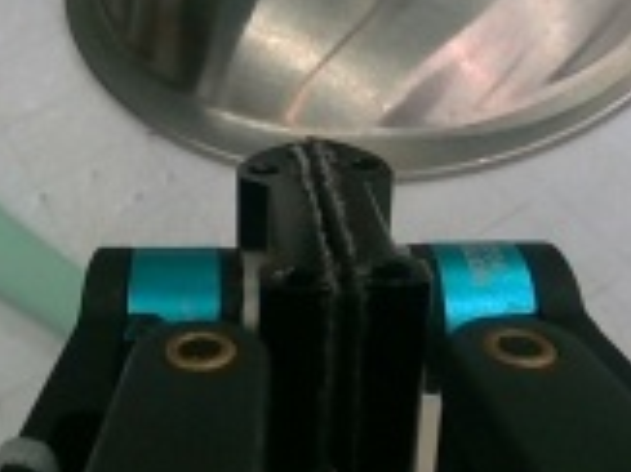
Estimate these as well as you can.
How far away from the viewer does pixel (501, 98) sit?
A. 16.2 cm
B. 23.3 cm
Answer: A
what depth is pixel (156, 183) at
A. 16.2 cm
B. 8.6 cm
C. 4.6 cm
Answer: A
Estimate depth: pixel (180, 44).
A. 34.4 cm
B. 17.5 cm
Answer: B
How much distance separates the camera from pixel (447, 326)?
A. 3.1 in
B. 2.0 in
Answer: A
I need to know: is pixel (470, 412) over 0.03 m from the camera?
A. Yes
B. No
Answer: A
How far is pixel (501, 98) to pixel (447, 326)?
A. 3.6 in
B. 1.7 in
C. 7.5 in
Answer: A
